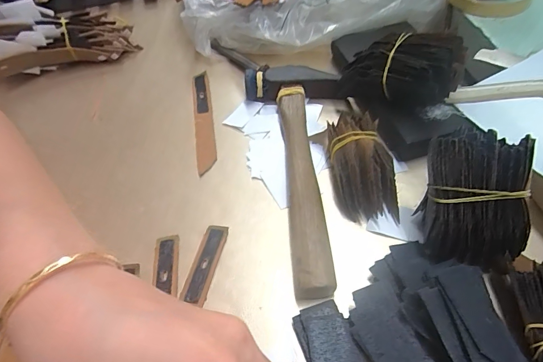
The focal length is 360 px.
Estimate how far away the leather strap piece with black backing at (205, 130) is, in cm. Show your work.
Edge pixels: (201, 72), (207, 171)
Actual span ≈ 8.9 cm
Span in pixels = √((207 - 201)² + (171 - 72)²) = 99 px
Depth = focal length × actual span / span in pixels = 360 × 8.9 / 99 = 32.4 cm
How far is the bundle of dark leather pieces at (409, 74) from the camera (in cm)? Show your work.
Edge pixels: (343, 68), (462, 72)
Actual span ≈ 9.3 cm
Span in pixels = √((462 - 343)² + (72 - 68)²) = 119 px
Depth = focal length × actual span / span in pixels = 360 × 9.3 / 119 = 28.1 cm
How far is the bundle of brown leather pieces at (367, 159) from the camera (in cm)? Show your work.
Edge pixels: (352, 108), (365, 222)
Actual span ≈ 8.5 cm
Span in pixels = √((365 - 352)² + (222 - 108)²) = 115 px
Depth = focal length × actual span / span in pixels = 360 × 8.5 / 115 = 26.6 cm
